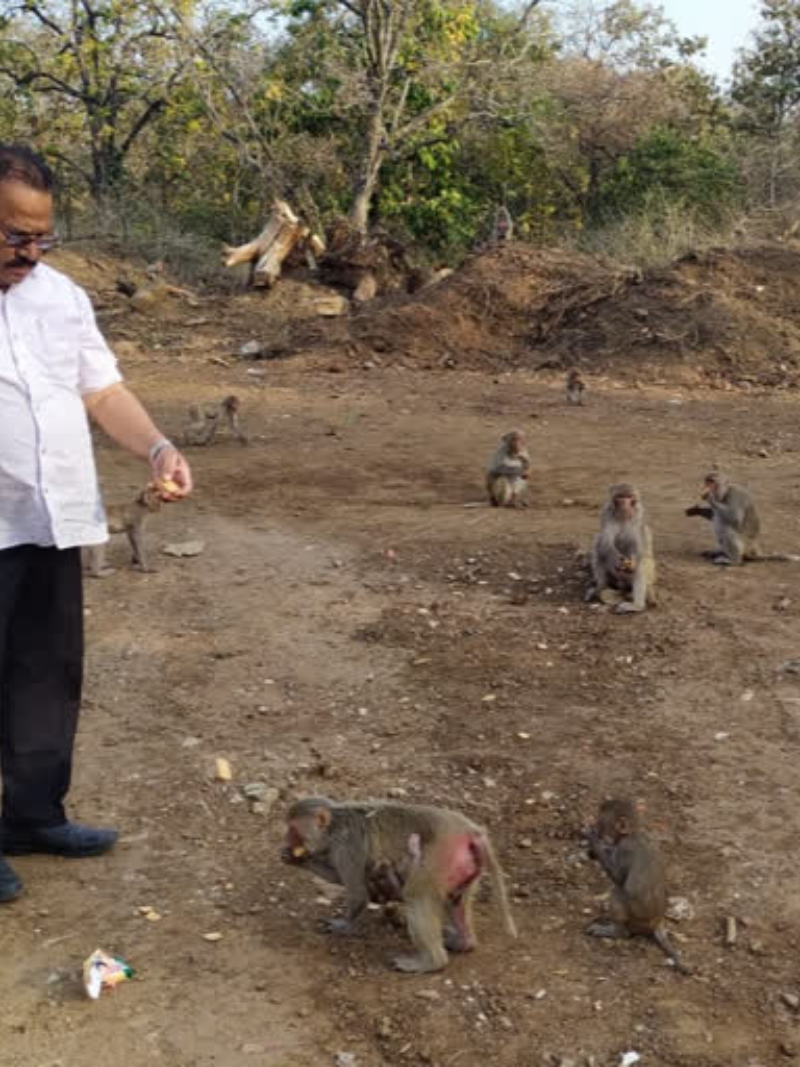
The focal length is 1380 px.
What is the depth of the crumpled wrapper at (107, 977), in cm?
433.6
